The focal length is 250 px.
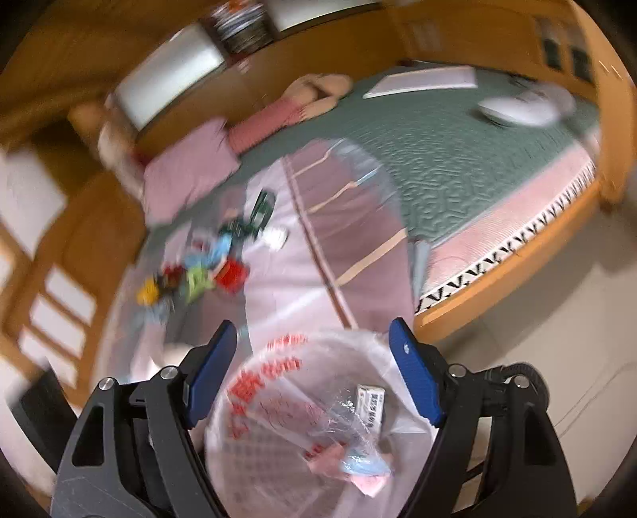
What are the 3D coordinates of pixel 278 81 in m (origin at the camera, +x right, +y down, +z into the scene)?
(-0.230, -1.083, 1.202)

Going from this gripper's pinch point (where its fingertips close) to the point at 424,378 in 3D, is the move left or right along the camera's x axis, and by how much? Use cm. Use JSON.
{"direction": "right", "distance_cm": 4.0}

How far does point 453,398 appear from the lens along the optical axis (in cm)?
6.3

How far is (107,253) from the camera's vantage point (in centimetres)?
78.6

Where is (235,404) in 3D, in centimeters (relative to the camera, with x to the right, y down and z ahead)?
(-10.6, 19.3, 27.1)

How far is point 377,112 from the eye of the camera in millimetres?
742

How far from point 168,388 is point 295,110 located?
4.052 ft

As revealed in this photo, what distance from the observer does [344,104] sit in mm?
966

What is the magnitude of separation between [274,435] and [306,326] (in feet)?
0.592

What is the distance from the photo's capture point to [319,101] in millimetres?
991

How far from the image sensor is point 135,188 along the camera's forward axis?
1084mm

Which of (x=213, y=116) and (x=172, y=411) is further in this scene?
(x=213, y=116)

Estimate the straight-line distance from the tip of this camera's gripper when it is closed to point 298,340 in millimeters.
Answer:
151

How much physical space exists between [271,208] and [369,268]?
326 millimetres

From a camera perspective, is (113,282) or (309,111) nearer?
(113,282)

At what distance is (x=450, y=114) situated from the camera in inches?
21.21

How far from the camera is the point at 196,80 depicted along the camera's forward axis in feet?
3.672

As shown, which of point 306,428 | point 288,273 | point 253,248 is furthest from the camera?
point 253,248

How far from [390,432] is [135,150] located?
1.830 m

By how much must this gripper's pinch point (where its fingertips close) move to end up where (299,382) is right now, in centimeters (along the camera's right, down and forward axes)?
(-2.2, 13.2, 17.3)

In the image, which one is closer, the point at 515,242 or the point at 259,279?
the point at 515,242

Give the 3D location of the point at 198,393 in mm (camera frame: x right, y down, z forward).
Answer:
(-42, 48, 71)

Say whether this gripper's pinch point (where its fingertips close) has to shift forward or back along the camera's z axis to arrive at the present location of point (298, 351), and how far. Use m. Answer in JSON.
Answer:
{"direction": "forward", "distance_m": 0.149}

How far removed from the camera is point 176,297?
55.1 centimetres

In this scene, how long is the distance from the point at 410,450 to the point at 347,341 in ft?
0.613

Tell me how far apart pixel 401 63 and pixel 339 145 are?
4.050 feet

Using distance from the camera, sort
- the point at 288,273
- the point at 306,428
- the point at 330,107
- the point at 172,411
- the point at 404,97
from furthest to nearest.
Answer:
the point at 330,107 → the point at 404,97 → the point at 288,273 → the point at 306,428 → the point at 172,411
